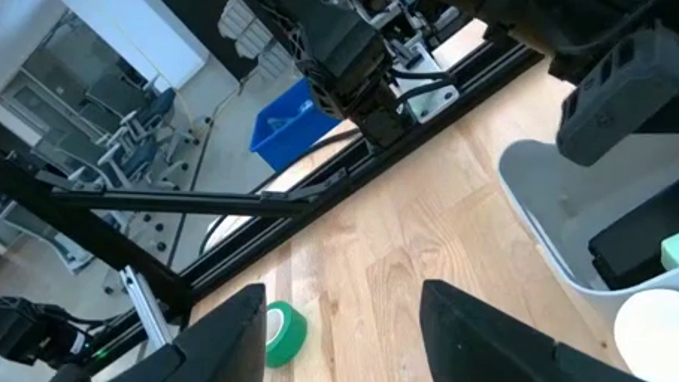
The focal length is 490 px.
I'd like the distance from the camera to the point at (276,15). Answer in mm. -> It's about 467 millimetres away.
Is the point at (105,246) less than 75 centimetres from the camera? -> yes
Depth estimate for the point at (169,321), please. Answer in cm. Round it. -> Roughly 63 centimetres.
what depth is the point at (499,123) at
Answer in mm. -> 487 millimetres from the camera.
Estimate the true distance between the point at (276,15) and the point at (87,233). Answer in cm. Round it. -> About 35 centimetres, straight-line.
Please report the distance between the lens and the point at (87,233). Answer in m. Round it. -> That's 0.56 metres.
